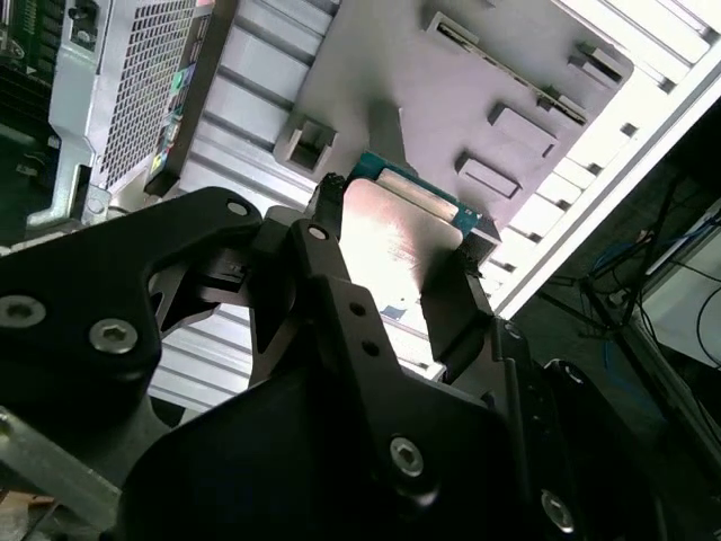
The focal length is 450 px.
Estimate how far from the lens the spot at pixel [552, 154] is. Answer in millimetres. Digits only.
375
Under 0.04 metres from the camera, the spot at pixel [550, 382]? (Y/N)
N
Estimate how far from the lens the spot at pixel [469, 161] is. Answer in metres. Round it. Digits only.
0.37
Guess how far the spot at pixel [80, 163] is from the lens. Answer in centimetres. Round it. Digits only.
23
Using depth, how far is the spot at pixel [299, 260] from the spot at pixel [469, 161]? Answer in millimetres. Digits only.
303
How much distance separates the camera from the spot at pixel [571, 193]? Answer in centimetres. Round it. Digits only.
40
